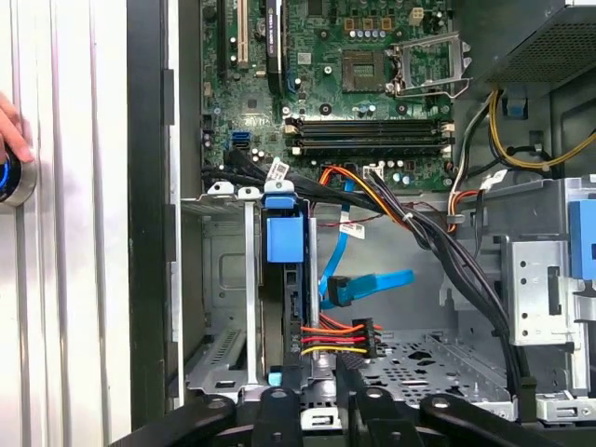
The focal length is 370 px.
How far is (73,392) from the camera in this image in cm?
36.9

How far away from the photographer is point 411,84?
1.168 ft

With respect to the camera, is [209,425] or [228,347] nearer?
[209,425]

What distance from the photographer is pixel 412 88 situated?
352 millimetres

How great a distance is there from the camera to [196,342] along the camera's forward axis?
30.8cm

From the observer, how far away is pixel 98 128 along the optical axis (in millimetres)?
377

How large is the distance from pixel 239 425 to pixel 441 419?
0.055 meters

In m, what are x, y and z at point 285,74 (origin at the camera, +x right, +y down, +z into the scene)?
(-0.009, -0.136, 0.326)

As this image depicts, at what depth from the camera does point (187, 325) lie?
27.9 centimetres

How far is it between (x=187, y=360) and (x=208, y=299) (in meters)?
0.096

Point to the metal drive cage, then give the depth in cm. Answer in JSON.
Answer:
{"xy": [223, 307], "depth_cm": 36.8}

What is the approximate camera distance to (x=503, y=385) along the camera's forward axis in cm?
24.6

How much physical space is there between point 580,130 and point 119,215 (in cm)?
45.1

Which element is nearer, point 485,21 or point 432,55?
point 485,21

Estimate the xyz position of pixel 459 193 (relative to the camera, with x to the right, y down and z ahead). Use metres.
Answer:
(0.152, -0.032, 0.341)

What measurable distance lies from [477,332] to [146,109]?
1.044 feet

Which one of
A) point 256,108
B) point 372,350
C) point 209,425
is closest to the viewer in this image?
point 209,425

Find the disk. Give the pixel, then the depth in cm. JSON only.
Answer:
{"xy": [284, 279], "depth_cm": 22.1}

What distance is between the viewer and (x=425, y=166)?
0.360 metres
